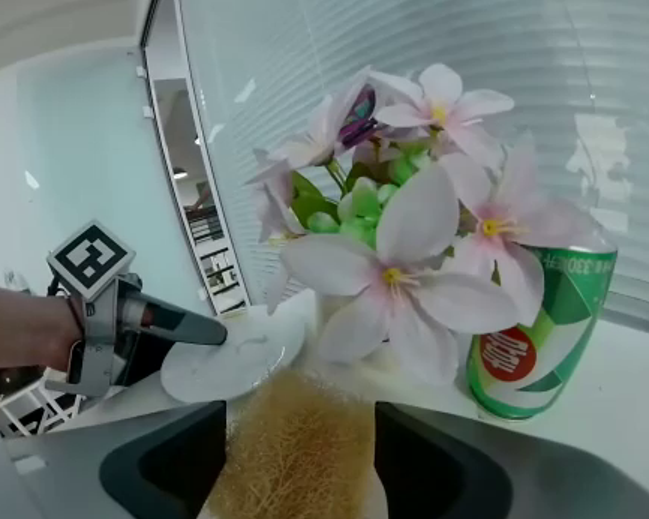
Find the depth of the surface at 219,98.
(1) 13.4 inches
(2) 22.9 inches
2
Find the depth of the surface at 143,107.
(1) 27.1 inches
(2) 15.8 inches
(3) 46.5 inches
3
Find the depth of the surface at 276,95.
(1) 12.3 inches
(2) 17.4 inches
2
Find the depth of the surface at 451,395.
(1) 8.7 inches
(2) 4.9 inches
2
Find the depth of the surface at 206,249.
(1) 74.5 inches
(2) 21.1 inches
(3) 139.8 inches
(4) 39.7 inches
1
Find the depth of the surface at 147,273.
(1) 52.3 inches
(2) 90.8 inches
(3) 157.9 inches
1
